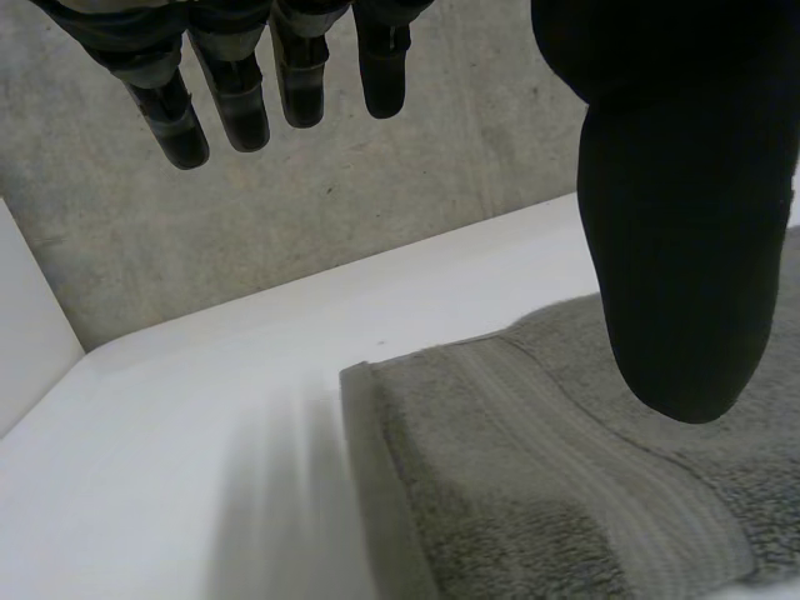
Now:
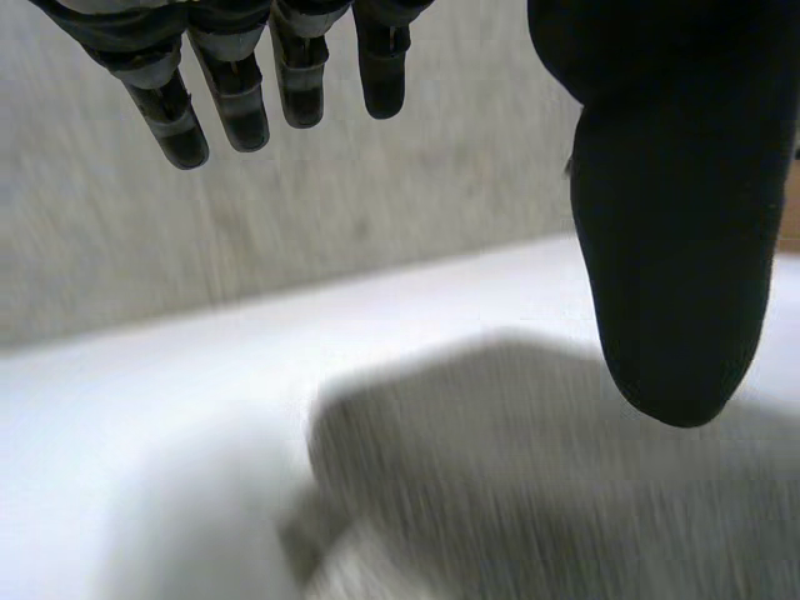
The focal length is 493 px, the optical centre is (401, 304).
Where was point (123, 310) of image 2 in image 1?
[415, 225]
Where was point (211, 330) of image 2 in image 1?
[498, 233]
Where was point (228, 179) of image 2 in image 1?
[492, 96]
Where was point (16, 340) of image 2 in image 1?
[343, 255]
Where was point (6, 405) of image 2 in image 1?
[374, 293]
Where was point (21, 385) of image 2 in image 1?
[372, 281]
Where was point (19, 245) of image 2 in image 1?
[341, 176]
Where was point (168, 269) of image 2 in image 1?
[447, 186]
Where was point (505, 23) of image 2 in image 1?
out of view
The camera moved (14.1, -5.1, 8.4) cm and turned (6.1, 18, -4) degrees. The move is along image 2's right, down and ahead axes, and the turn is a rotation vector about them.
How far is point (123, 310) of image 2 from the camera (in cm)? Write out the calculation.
Same point in image 1: (415, 225)
Lens distortion: small
With the camera's turn undone = (415, 225) rotated by (-6.1, -18, 4) degrees = (261, 272)
Parallax in x = 261 - 123 = 138 px
Pixels from centre = 261 - 401 = -140 px
Depth = (focal length · move right - pixels from centre · move ahead) / parallax = (493 · 14.1 - (-140) · 8.4) / 138 = (6951.3 - (-1176)) / 138 = 8127.3 / 138 = 58.9 cm
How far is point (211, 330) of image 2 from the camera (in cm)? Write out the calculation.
Same point in image 1: (498, 233)
Lens distortion: small
With the camera's turn undone = (498, 233) rotated by (-6.1, -18, 4) degrees = (344, 288)
Parallax in x = 344 - 211 = 133 px
Pixels from centre = 344 - 401 = -57 px
Depth = (focal length · move right - pixels from centre · move ahead) / parallax = (493 · 14.1 - (-57) · 8.4) / 133 = (6951.3 - (-478.8)) / 133 = 7430.1 / 133 = 55.9 cm
